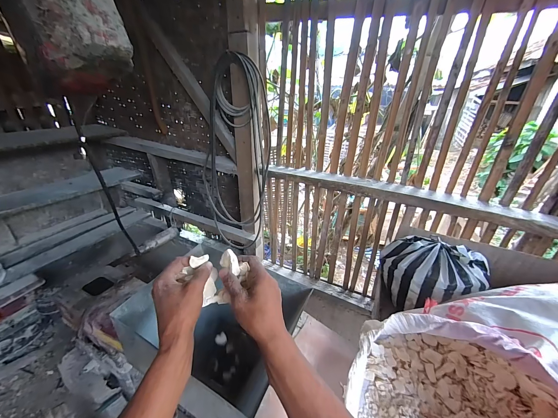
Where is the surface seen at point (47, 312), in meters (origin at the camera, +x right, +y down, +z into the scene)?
(-0.973, 0.434, 0.999)

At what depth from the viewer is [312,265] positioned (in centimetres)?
131.7

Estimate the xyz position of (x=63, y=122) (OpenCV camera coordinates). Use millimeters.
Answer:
(-1353, -544, 1493)

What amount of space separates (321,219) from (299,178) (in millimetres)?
282

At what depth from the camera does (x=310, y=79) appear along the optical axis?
90.3 cm

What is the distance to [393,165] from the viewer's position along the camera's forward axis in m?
0.99

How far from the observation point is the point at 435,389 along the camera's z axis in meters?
0.53

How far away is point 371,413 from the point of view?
0.49m

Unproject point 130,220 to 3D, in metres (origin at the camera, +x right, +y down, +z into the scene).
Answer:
(-1.136, 0.091, 1.812)

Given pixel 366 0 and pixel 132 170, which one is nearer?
pixel 366 0

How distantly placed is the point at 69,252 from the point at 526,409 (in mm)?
1977

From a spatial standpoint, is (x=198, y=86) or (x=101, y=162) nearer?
(x=198, y=86)

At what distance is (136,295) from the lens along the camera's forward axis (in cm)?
43.6

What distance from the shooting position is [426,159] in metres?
0.84

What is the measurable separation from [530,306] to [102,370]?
4.598 ft

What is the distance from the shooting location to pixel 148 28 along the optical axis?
1000mm

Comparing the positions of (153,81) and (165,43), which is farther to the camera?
(153,81)

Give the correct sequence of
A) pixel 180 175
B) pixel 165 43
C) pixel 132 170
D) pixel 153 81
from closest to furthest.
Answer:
pixel 165 43 → pixel 153 81 → pixel 180 175 → pixel 132 170

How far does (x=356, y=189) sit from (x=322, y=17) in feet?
1.97

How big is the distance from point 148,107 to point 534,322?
5.347 feet

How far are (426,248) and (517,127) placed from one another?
443mm

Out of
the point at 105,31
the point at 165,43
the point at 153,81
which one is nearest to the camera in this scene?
the point at 105,31

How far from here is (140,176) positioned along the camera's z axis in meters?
1.65
